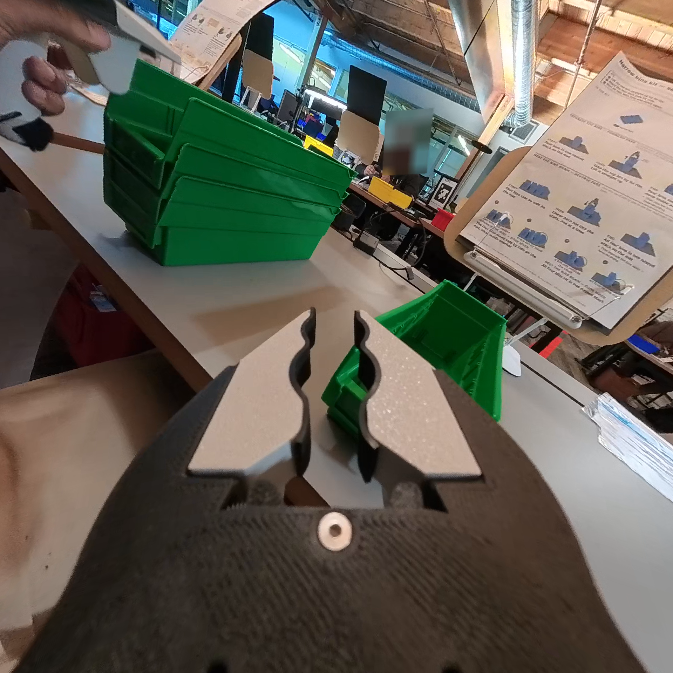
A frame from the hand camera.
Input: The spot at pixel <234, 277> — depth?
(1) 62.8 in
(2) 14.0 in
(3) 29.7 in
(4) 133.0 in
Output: (2) 14.0 in
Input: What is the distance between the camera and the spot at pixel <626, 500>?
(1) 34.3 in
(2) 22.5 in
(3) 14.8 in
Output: (3) 14.8 in
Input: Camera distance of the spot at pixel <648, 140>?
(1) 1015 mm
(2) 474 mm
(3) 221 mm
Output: (2) 474 mm
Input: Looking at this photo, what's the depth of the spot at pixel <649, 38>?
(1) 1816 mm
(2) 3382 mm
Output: (2) 3382 mm
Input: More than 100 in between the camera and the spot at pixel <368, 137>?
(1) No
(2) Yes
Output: (1) No
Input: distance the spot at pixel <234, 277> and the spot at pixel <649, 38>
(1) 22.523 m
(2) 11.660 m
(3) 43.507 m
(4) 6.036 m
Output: (4) 6.036 m
